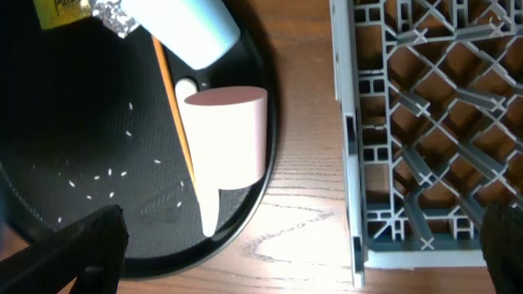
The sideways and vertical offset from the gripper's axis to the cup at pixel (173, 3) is 11 cm left and 3 cm up.
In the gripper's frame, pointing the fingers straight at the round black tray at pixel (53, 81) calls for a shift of 28 cm left and 6 cm down.
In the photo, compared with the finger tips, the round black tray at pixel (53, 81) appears higher.
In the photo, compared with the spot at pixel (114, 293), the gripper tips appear higher.
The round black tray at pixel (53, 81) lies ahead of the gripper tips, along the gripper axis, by 28 cm.
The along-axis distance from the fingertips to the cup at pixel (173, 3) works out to 22 cm.
